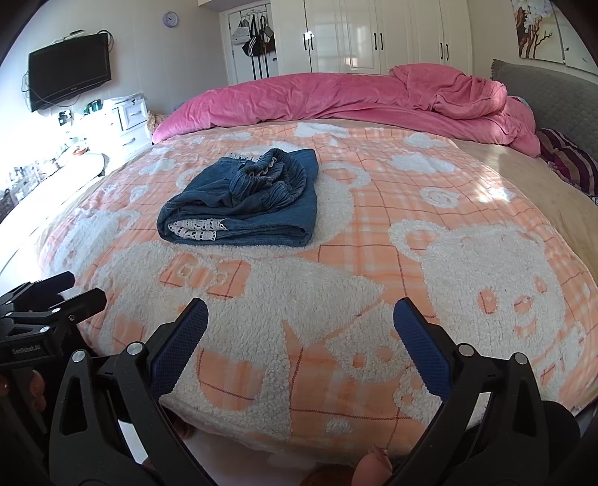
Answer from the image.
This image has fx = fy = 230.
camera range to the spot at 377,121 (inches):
27.8
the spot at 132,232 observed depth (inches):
11.3
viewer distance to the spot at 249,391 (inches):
5.3
